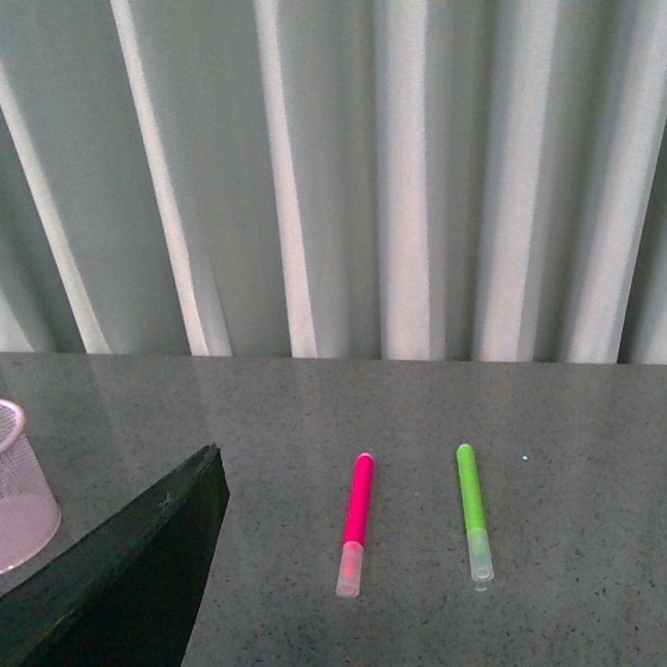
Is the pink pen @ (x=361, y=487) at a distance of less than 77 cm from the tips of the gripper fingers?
yes
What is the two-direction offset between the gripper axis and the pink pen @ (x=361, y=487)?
3.8 cm to the left; 26.2 cm down
